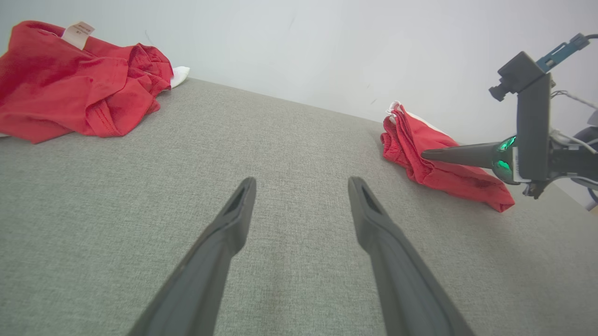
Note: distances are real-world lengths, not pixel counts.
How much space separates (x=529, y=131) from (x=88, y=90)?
458 mm

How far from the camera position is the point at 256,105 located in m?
0.393

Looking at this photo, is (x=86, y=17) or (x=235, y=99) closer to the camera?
(x=235, y=99)

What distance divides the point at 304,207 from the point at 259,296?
93mm

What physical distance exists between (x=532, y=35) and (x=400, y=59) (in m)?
0.350

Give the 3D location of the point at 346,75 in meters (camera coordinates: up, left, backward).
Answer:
(0.271, -0.122, -0.598)

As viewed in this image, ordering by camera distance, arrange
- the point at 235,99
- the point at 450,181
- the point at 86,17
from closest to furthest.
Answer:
the point at 450,181, the point at 235,99, the point at 86,17

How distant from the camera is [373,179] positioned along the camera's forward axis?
0.295 m

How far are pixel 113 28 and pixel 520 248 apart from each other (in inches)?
34.28

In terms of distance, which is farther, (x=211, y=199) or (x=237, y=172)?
(x=237, y=172)

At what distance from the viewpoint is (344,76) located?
599 mm

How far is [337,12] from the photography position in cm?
51.3

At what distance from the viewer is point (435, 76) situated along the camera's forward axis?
609mm

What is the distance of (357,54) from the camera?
56.9 cm

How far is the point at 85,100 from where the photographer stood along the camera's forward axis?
23.8 centimetres

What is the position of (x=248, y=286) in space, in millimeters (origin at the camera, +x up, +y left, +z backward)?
(-83, 39, -171)

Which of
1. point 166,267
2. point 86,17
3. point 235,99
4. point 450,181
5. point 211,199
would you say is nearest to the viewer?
point 166,267

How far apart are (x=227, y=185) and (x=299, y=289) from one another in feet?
0.393

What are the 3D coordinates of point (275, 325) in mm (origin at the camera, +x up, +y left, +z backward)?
(-105, 18, -159)

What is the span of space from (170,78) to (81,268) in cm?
33.1

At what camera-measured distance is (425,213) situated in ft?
0.896

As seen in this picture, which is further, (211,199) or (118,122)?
(118,122)

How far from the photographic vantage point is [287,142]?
1.017ft
